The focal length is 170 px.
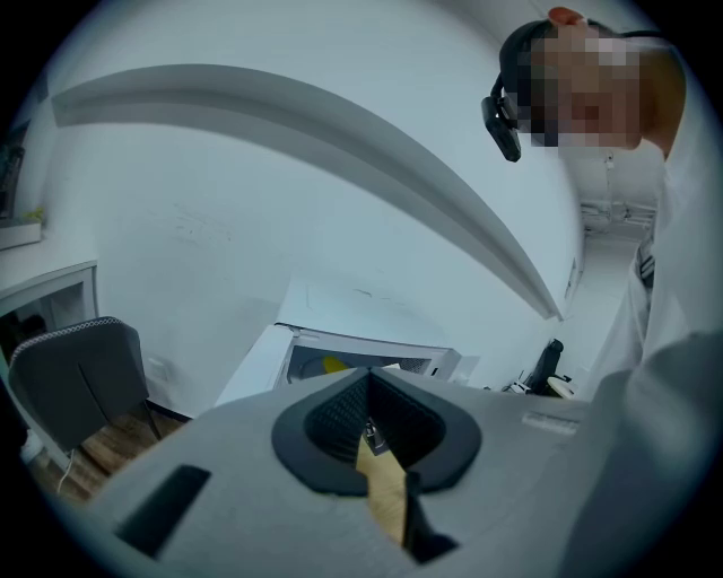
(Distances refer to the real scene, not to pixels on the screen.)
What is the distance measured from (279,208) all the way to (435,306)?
2.530 feet

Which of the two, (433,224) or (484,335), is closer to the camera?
(433,224)

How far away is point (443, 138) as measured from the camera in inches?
16.77

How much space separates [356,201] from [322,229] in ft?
0.513

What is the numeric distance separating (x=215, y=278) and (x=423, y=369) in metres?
0.665

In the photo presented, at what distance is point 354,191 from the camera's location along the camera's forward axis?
0.546 meters

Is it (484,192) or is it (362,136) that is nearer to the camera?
(362,136)

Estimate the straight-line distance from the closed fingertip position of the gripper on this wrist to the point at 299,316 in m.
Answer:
0.166

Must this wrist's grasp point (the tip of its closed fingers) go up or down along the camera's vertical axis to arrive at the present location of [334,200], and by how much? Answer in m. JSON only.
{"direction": "up", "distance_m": 0.350}

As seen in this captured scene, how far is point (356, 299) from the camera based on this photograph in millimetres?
492

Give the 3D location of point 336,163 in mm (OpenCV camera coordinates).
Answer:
(-97, -427, 501)

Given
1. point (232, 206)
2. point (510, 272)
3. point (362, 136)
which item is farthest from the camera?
point (510, 272)

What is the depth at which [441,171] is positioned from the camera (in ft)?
1.642

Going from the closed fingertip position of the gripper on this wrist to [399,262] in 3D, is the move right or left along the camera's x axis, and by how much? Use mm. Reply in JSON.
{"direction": "right", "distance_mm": 131}

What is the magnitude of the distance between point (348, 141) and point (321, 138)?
9.6 cm

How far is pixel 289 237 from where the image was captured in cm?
51.5

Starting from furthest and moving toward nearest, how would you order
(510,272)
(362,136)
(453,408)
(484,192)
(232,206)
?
(510,272), (484,192), (362,136), (232,206), (453,408)

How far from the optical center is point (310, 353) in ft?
1.569

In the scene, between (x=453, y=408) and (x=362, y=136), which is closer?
(x=453, y=408)

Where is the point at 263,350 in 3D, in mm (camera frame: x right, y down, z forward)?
(-97, 61, 145)

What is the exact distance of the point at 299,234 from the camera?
524mm

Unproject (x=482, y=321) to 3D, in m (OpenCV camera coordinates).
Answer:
(0.776, 0.219, 0.977)

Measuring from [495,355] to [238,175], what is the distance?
193.9 cm

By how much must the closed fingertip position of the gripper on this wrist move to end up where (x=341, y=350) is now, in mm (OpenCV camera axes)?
(-43, 43, 141)

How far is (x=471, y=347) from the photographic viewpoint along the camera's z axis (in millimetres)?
1002

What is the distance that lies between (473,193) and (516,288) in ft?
3.320

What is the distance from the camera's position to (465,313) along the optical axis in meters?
0.889
